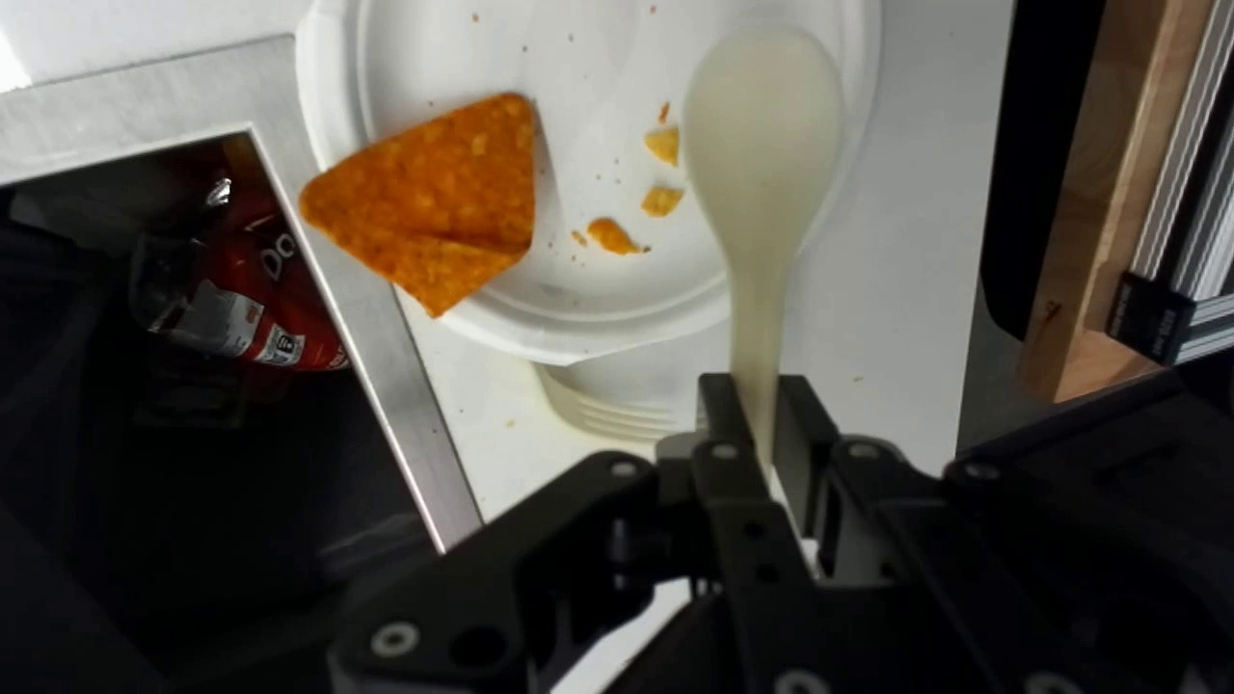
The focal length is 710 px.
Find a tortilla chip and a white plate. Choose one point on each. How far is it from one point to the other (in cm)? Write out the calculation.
Tortilla chip: at (421, 205), depth ≈ 17.5 cm
White plate: at (400, 59), depth ≈ 16.9 cm
Difference in the image plane ≈ 3.4 cm
Depth difference = 17.5 - 16.9 = 0.6 cm
Distance = √(difference in the image plane² + depth difference²) = √(3.4² + 0.6²) = 3.5 cm
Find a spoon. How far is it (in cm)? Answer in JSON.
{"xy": [764, 97], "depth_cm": 16.5}
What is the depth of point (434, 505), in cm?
23.8
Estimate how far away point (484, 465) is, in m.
0.24
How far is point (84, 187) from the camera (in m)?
0.43
